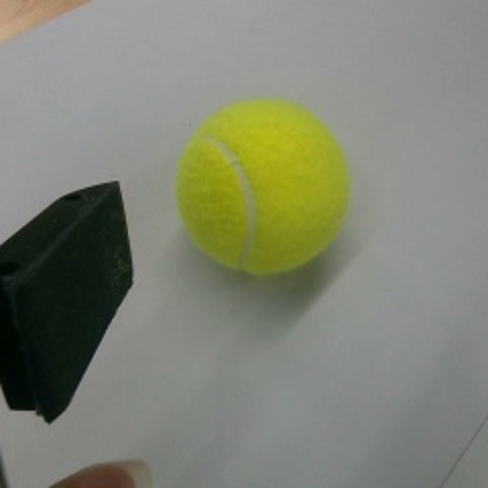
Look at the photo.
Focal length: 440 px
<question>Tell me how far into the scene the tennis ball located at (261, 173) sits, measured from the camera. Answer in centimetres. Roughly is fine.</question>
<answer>Depth: 14 centimetres.</answer>
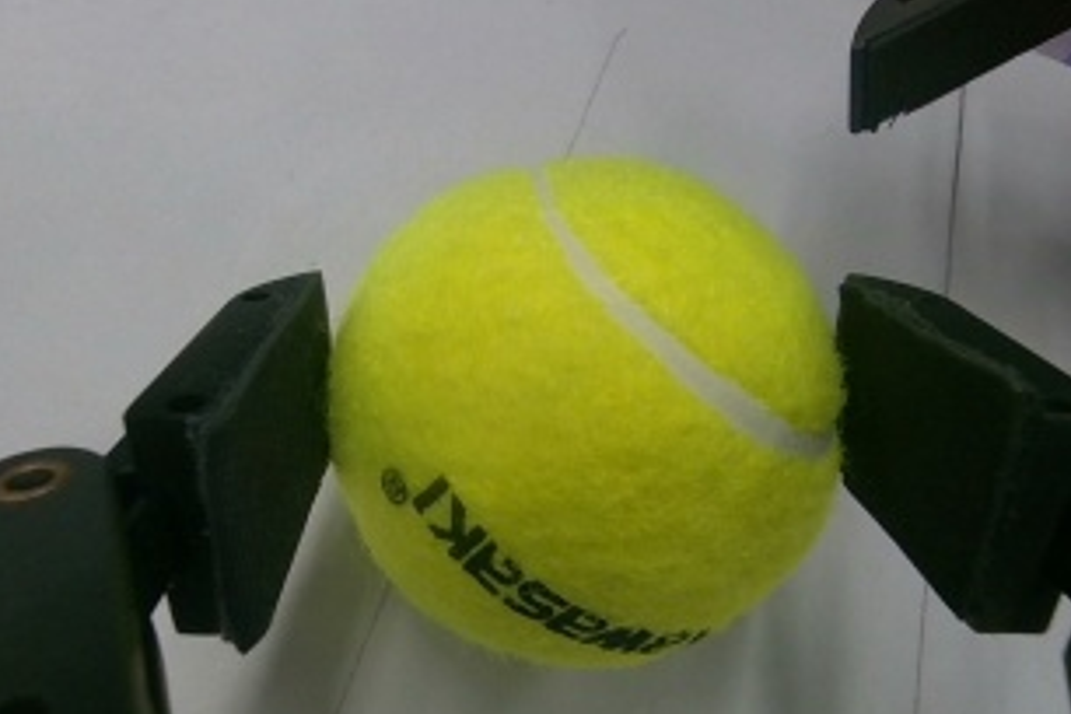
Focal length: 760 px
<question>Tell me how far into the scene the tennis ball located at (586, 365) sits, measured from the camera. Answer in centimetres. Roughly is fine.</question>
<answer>Depth: 7 centimetres.</answer>
